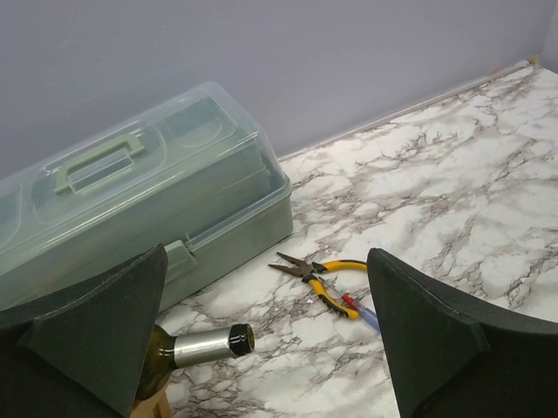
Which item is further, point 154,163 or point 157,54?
point 157,54

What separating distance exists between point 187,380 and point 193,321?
8.3cm

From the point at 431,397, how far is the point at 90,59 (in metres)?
0.57

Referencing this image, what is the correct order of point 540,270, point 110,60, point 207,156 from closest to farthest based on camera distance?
point 207,156 → point 540,270 → point 110,60

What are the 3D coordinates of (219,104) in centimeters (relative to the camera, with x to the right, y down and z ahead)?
(-8.9, -15.6, 48.6)

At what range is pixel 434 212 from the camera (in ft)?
1.76

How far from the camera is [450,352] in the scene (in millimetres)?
77

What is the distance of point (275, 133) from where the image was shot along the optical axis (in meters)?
0.67

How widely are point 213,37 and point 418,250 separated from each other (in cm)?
44.3

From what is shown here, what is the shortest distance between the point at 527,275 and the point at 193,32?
57.5 centimetres

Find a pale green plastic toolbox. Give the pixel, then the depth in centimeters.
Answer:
(132, 210), 39.4 centimeters

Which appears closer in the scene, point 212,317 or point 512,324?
point 512,324

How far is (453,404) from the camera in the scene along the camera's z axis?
3.10 inches

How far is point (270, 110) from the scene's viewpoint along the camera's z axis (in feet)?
2.06

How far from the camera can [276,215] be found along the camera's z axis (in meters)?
0.51

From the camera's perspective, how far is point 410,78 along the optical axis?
681mm

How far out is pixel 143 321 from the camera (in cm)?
12.4

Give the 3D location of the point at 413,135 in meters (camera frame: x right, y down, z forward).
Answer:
(0.256, -0.151, 0.661)
